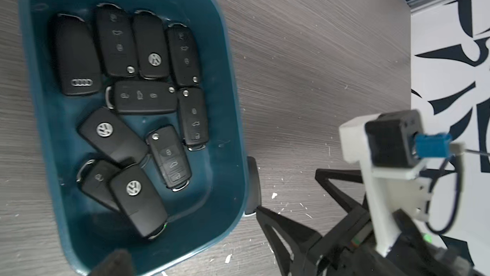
Q1. Suppose a grasp at the current spot misses the car key at column 75, row 58. Seen from the camera, which side of the empty grasp is the car key at column 75, row 58 on, left or right?
A1. Left.

Q2. Which half of the picture would contain the car key at column 75, row 58, right or left, after a flip that keeps the top and bottom edges where they are?
A2. Right.

